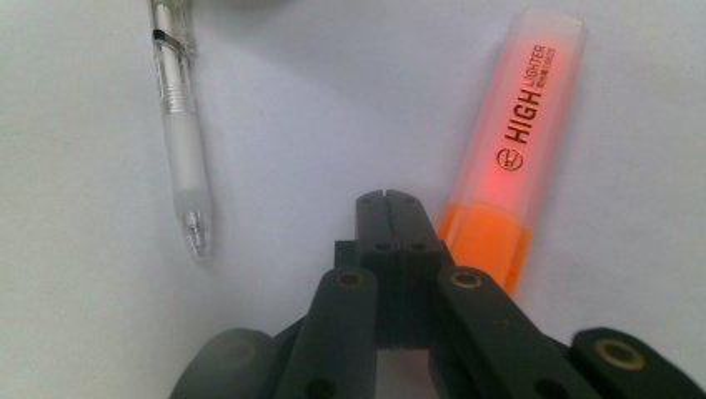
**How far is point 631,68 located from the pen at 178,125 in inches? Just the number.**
6.2

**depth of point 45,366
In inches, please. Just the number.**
4.3

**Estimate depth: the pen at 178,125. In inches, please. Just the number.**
4.9

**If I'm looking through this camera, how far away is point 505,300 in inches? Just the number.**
2.5

